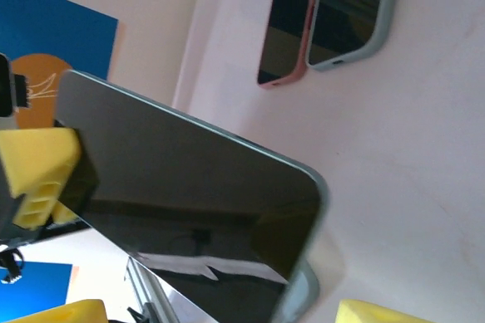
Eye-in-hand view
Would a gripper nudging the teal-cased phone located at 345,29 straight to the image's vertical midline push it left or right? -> left
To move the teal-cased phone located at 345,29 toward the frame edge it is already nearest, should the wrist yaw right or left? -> left
